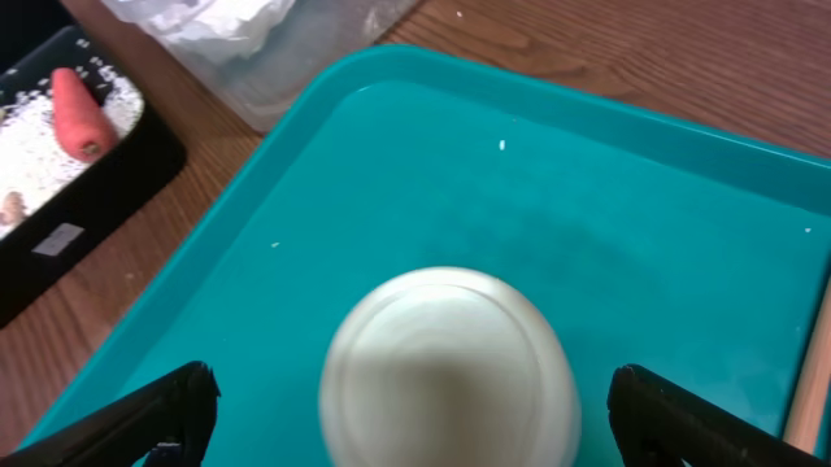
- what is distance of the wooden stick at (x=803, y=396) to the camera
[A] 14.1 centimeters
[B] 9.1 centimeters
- A
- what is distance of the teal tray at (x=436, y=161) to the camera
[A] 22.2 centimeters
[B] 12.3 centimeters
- A
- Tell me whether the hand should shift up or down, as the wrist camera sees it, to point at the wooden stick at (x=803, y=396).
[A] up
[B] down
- B
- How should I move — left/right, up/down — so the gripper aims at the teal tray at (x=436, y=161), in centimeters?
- 1.2 centimeters to the right / 1.3 centimeters up
